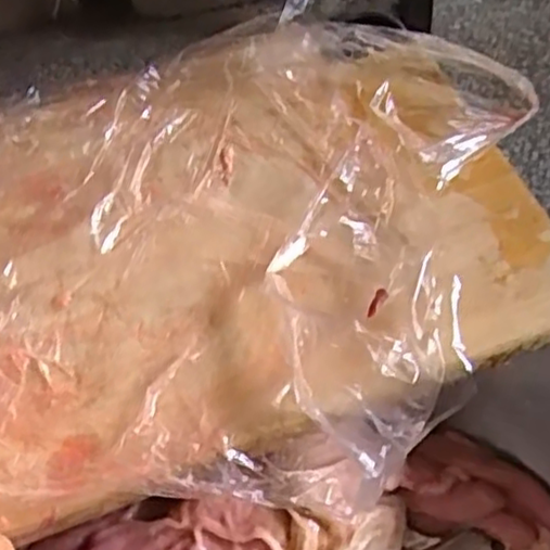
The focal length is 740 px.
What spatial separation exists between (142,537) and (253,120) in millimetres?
225

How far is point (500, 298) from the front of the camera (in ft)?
1.059

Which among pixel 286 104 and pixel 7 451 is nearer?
pixel 7 451

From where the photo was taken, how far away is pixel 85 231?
0.362 metres

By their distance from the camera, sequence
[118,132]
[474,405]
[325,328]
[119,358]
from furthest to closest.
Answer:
1. [118,132]
2. [474,405]
3. [119,358]
4. [325,328]

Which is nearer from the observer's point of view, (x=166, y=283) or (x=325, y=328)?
(x=325, y=328)

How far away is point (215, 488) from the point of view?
11.64 inches

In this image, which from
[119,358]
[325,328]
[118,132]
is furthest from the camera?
[118,132]

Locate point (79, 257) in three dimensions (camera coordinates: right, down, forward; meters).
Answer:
(-0.095, -0.009, 0.357)

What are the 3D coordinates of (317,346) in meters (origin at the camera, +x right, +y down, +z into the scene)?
(0.016, 0.028, 0.289)

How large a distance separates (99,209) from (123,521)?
0.537 ft

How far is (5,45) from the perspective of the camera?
0.672 m

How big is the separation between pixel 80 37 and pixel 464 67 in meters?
0.404

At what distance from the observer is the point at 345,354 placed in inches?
11.09

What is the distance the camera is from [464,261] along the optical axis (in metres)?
0.331

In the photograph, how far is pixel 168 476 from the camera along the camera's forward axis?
0.959ft

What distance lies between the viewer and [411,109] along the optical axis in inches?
15.35

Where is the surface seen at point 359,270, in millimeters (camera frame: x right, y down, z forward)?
(38, -2, 332)

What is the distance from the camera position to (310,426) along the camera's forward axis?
0.299 metres

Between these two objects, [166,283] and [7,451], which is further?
[166,283]

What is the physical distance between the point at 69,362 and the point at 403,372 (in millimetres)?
144

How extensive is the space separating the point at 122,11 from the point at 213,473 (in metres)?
0.496

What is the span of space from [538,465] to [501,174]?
14.0 centimetres
